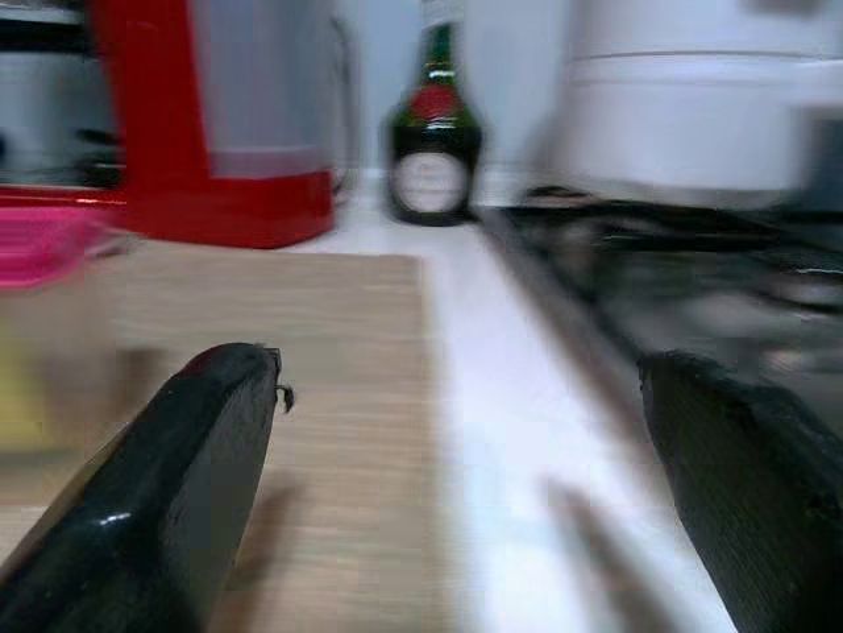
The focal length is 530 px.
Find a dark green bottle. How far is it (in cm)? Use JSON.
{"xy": [435, 132], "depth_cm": 47.8}
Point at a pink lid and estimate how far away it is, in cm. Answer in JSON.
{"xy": [45, 240], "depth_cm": 13.4}
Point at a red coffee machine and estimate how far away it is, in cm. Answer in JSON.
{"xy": [220, 82], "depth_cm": 36.6}
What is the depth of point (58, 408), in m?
0.146
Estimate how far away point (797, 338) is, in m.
0.240
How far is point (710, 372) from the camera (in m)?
0.082
